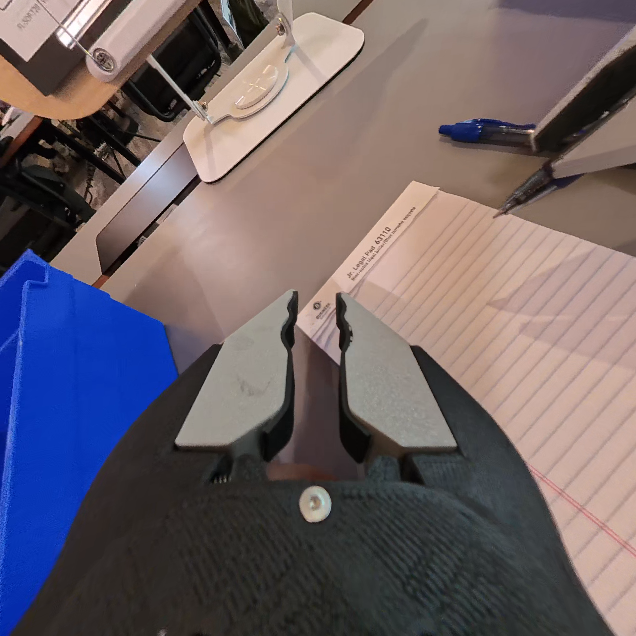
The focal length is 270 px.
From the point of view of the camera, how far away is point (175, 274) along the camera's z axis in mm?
274

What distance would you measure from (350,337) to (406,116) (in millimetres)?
209

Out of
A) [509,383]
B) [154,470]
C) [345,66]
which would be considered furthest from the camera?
[345,66]

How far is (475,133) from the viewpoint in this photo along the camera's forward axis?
0.171 m

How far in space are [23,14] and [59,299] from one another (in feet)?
0.586

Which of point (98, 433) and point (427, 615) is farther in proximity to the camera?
point (98, 433)

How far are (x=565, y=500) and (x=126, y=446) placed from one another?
0.154 meters

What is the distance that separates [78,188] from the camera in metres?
2.655

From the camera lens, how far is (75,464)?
0.380ft

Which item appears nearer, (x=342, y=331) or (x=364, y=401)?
(x=364, y=401)

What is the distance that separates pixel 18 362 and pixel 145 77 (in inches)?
76.53

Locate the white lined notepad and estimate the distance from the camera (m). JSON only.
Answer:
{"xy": [482, 327], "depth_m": 0.138}

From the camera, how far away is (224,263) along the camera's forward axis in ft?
0.808

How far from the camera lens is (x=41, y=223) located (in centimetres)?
152.0

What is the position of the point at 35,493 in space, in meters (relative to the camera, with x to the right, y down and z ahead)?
(-0.105, 0.065, 0.099)

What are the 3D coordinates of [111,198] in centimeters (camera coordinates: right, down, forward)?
(-32.5, -18.8, 42.0)

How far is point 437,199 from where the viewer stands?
0.174 metres

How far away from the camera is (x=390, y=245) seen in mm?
177
